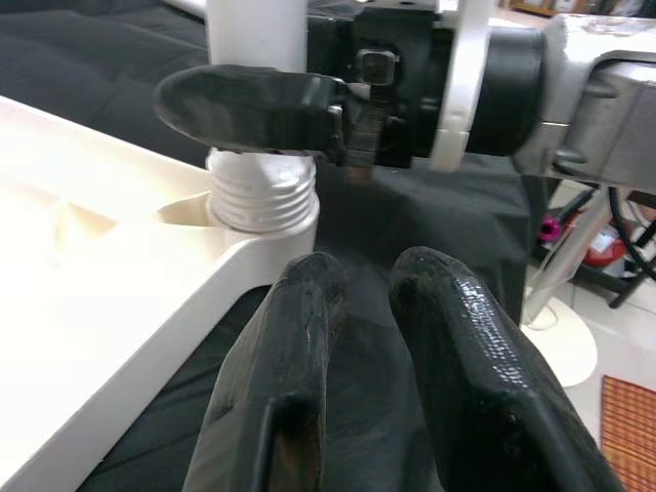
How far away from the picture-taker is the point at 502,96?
0.137 meters

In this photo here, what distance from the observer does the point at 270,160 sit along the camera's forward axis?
0.537ft

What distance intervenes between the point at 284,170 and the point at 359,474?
11.6 cm

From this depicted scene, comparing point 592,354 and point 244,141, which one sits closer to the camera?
point 244,141

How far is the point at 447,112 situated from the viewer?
0.135m

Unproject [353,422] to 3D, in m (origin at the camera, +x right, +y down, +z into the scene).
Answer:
(0.008, 0.069, 0.159)

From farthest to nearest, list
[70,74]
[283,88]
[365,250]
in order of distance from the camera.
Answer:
[70,74] > [365,250] > [283,88]

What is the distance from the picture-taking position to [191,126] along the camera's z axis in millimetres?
129

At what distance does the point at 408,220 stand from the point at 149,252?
14.6 cm

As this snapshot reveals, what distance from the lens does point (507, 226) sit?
0.257m

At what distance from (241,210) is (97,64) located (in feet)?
0.870

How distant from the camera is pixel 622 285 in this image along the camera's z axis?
1.036m

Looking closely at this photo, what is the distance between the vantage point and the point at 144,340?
5.57 inches

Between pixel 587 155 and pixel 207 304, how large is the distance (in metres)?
0.152

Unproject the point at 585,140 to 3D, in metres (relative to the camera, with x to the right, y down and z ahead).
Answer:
(0.086, -0.035, 0.140)

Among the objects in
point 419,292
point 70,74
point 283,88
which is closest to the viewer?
point 419,292

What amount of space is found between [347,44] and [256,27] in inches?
1.35

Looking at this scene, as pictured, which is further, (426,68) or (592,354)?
(592,354)

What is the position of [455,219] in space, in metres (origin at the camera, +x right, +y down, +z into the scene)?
(0.076, -0.014, 0.255)

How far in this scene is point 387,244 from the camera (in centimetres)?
24.0

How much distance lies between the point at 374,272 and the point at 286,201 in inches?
2.83

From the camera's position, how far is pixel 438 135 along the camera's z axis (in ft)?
0.460
